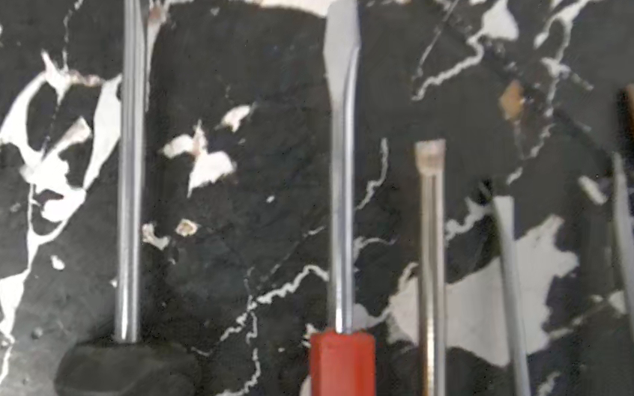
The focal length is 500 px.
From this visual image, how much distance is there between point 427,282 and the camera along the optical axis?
12.1 centimetres

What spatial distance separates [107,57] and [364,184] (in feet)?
0.208

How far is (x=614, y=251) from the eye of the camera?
5.40 inches

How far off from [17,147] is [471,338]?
0.353 ft

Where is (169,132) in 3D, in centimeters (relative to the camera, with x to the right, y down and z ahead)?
(-3.3, -1.4, 11.0)

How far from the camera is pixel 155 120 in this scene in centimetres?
10.9

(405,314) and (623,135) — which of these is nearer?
(405,314)

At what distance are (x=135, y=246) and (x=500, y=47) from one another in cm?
9.3

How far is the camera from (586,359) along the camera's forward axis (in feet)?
0.431

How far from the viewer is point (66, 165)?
0.101 m

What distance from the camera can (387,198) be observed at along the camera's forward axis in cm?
12.3

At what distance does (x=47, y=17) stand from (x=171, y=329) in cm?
7.2

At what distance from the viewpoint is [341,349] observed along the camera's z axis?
0.332 ft

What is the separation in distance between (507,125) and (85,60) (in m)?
0.096

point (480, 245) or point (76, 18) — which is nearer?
point (76, 18)

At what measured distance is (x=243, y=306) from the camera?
109 millimetres

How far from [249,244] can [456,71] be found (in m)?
0.060

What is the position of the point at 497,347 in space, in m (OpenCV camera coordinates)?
(0.037, 0.031, 0.126)

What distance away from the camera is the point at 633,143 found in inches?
5.57

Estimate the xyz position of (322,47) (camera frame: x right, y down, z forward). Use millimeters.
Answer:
(-1, -31, 123)
